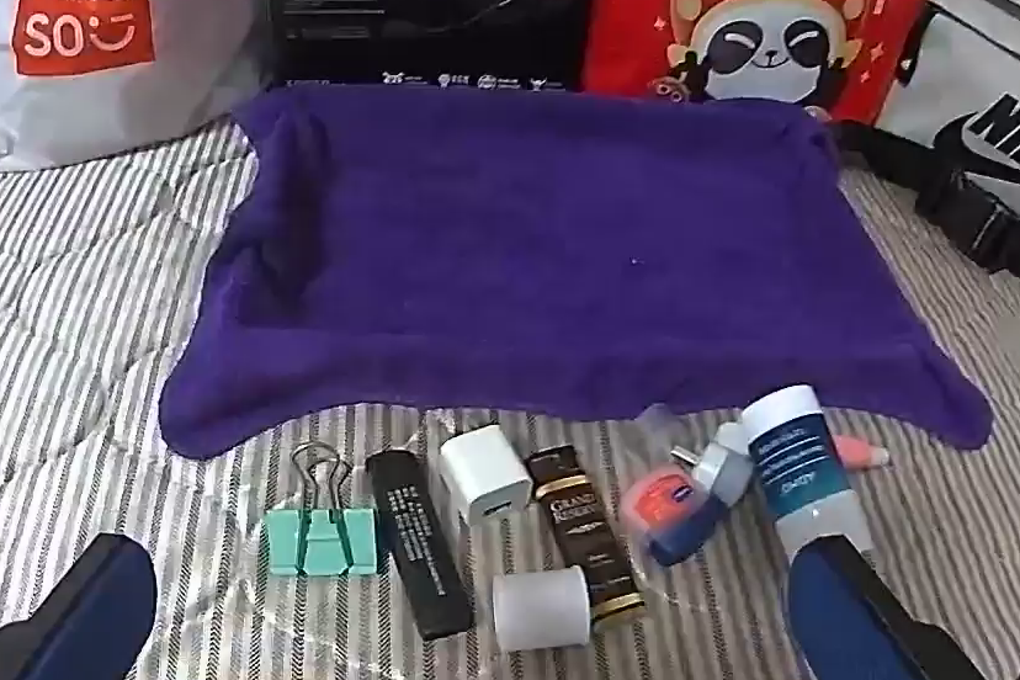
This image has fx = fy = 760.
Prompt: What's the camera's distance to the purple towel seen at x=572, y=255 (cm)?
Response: Approximately 40.1 cm.

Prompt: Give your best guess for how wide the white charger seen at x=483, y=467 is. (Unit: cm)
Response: Roughly 2.8 cm.

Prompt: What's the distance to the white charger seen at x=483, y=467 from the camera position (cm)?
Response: It's about 28.7 cm away.

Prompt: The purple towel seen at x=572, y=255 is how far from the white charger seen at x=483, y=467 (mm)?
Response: About 154 mm.

